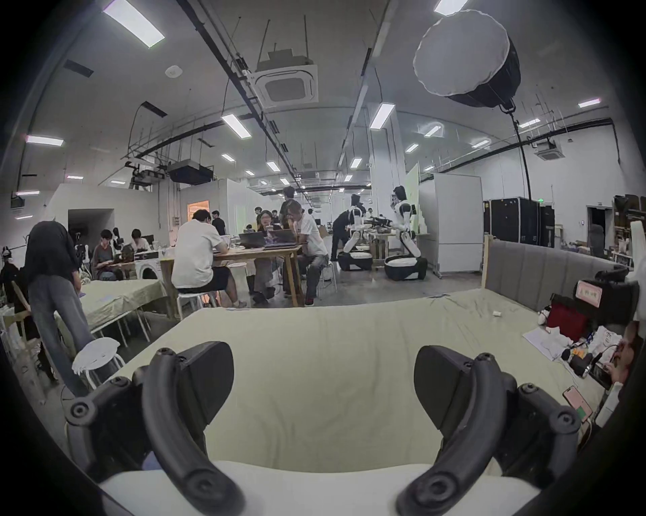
the spot at pixel (187, 154) to the spot at pixel (174, 170) depth separation:
2.5 ft
the spot at pixel (294, 304) z-depth:
6.2 ft
sensor-to-spot at pixel (297, 293) distance:
7.9 ft
sensor-to-spot at pixel (371, 147) distance:
17.9 ft
estimated depth of the spot at pixel (385, 127):
16.8 ft
camera depth of the spot at pixel (384, 149):
17.5 ft
